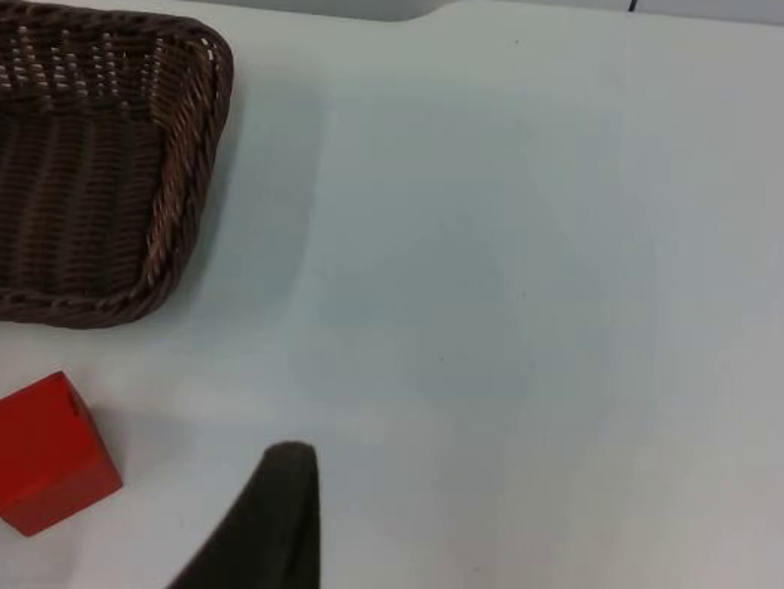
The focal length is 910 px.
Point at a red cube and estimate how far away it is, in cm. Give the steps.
Pixel: (39, 450)
Endpoints: (9, 395), (68, 515)
Size in the image = sqrt((68 - 9)^2 + (515 - 395)^2) = 134 px
Real size ≈ 6.4 cm
Distance = focal length * real size / size in the image = 910 * 6.4 / 134 = 43.5 cm
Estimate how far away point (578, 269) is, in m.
0.510
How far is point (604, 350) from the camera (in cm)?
48.4
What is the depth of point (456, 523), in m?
0.438
